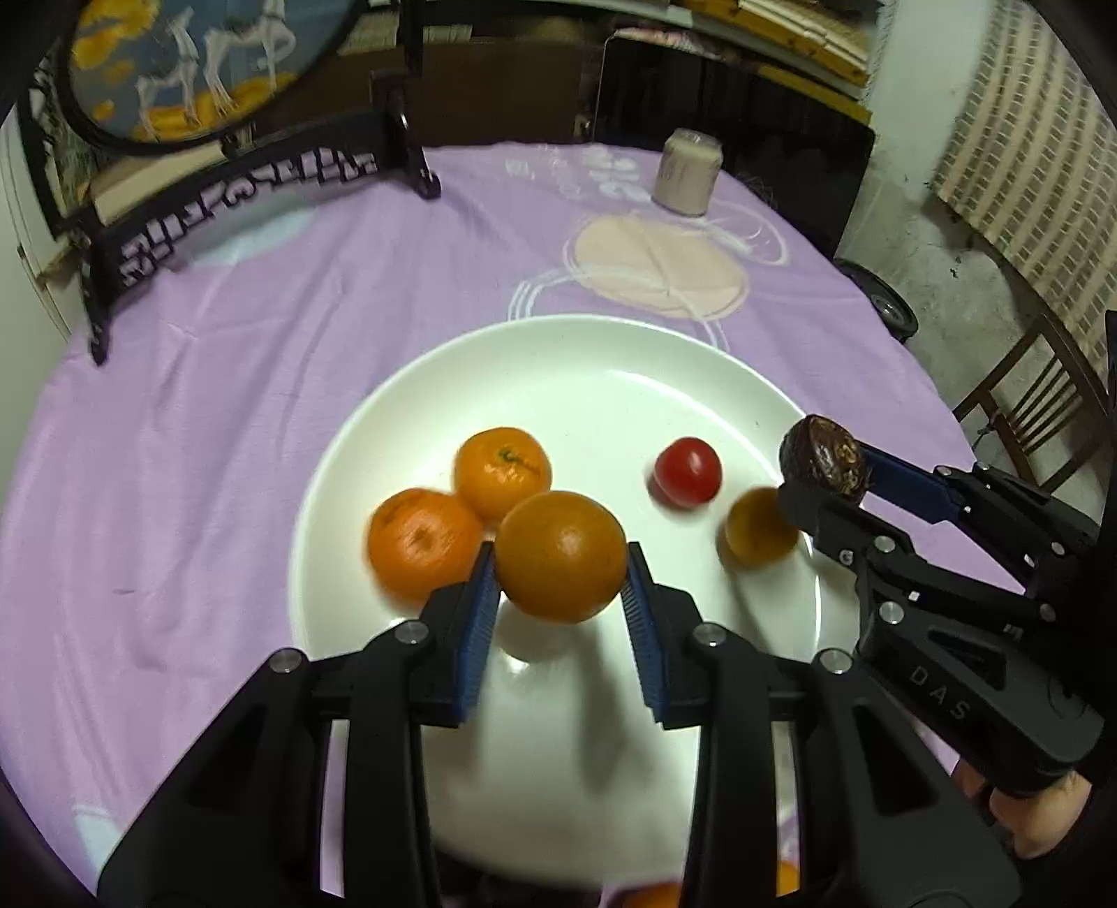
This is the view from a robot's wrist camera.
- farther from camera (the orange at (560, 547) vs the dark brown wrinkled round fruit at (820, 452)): the dark brown wrinkled round fruit
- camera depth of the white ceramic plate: 125mm
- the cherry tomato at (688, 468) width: 30mm
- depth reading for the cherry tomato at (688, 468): 182mm
